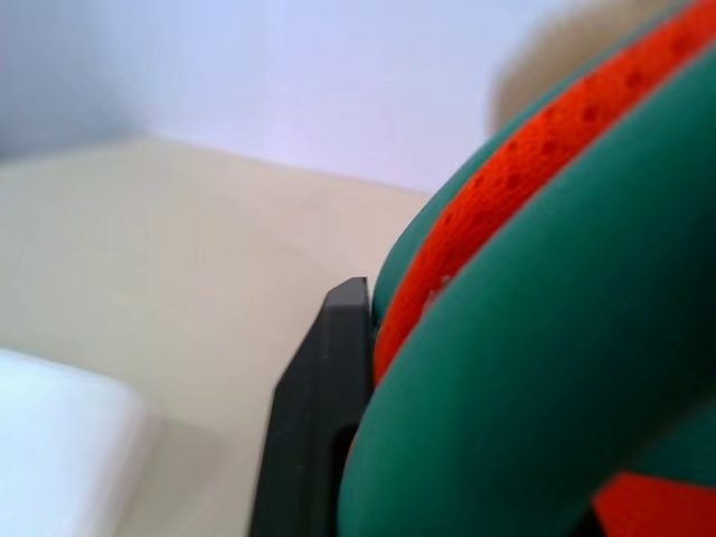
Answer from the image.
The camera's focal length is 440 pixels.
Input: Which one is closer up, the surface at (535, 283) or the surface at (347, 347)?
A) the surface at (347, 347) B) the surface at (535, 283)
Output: B)
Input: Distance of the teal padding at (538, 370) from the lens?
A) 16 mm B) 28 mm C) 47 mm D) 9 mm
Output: C)
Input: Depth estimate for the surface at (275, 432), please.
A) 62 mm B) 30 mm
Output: A)
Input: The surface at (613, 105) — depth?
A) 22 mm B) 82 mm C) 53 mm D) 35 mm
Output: C)
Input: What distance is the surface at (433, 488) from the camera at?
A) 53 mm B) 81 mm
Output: A)
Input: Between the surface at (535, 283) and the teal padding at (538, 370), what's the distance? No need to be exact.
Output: 9 mm
